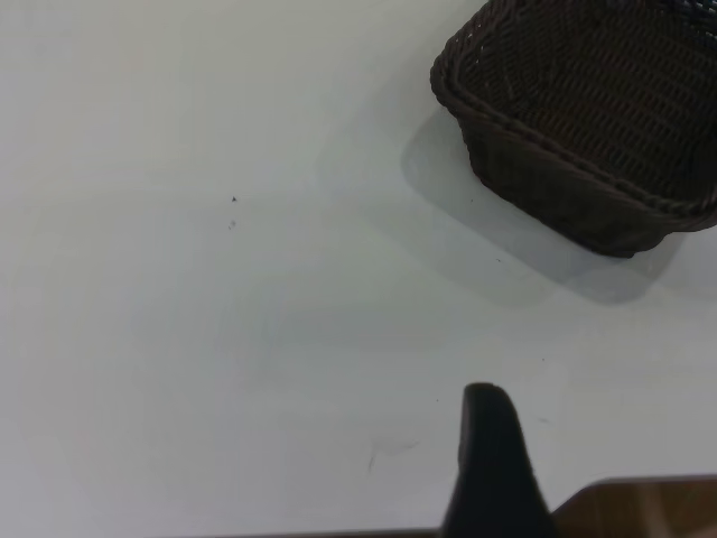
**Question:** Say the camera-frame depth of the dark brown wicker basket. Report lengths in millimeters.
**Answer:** About 511 millimetres

